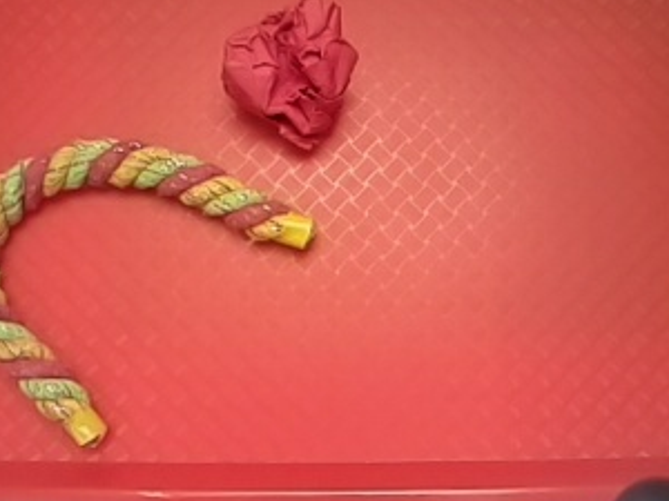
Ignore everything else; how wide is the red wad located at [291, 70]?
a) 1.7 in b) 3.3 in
a)
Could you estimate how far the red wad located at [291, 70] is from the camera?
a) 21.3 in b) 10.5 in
b)
